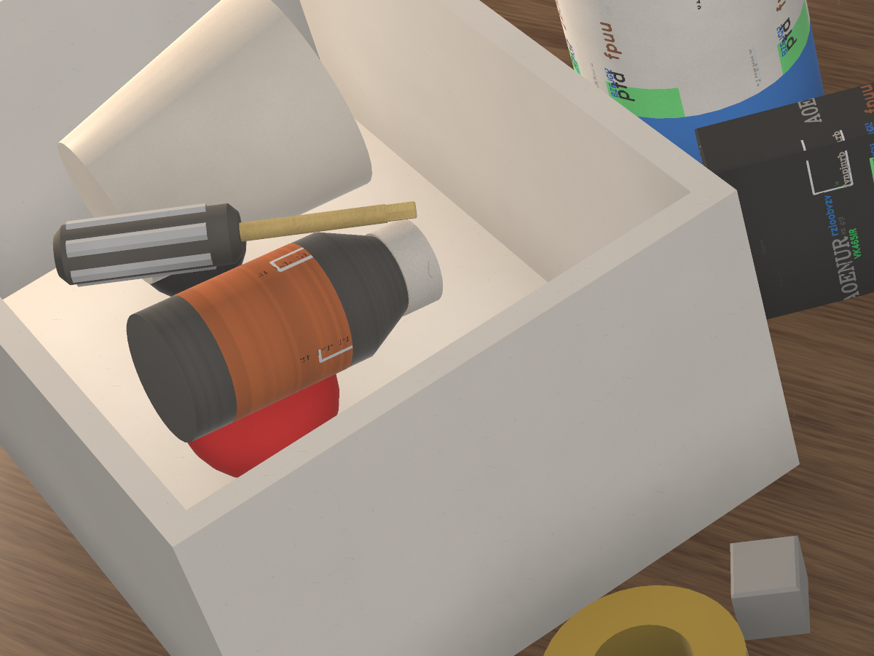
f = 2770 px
**Question:** If I'm looking through this camera, how far away is the screwdriver near [186, 239]? Answer in a sentence.
**Answer:** Judging by eye, the screwdriver near [186, 239] is 91.2cm from the camera.

**Question:** What distance is the bottle near [278, 324] from the camera at? Answer in a sentence.
**Answer:** The camera sees the bottle near [278, 324] at a depth of 88.0cm.

**Question:** Determine whether the cup near [222, 125] is positioned at a distance of less than 60cm from the camera.
**Answer:** no

**Question:** Where along the depth axis is the block near [770, 587], counting from the camera? Answer in a sentence.
**Answer:** From the lens, the block near [770, 587] is about 84.1cm away.

